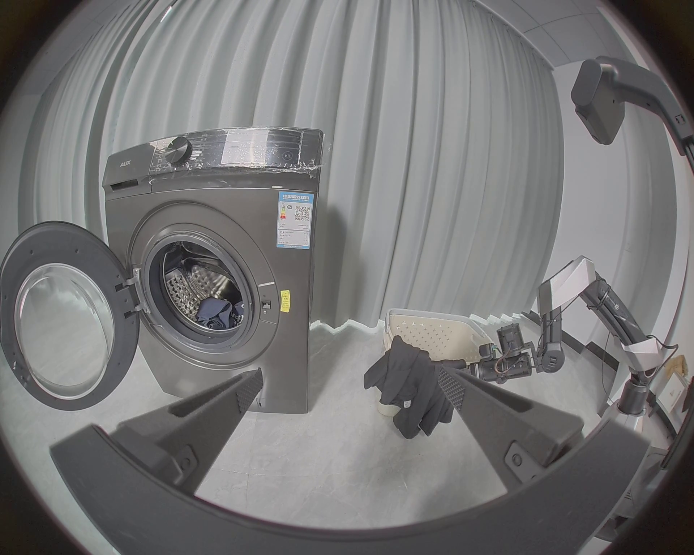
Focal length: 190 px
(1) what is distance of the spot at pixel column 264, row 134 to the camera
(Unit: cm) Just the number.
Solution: 28.9
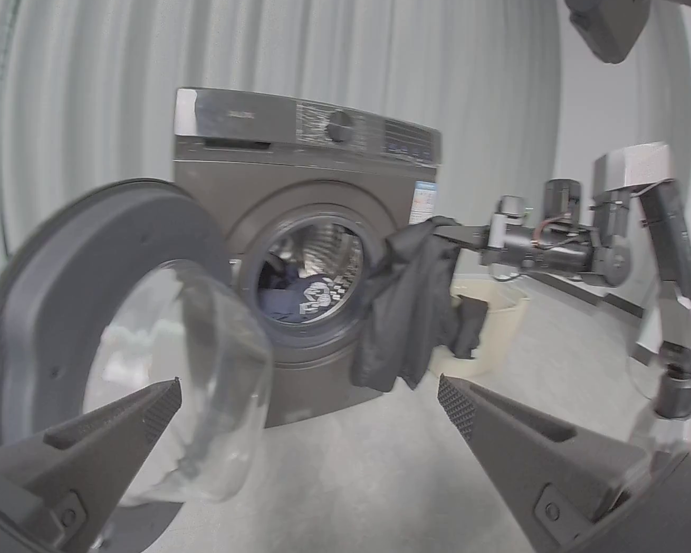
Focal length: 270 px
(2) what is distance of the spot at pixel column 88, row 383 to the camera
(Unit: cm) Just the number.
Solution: 14.6
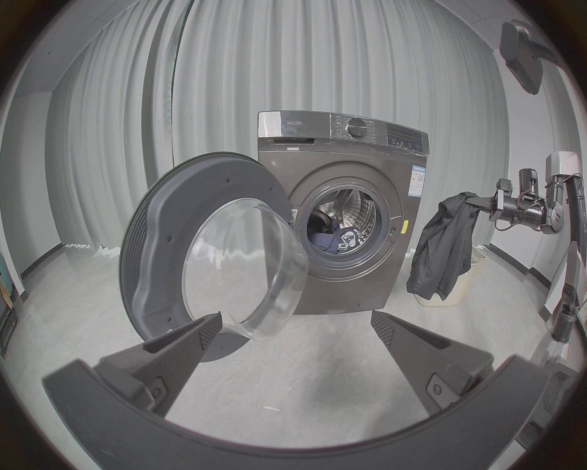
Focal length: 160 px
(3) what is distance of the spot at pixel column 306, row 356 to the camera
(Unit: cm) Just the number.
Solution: 55.4
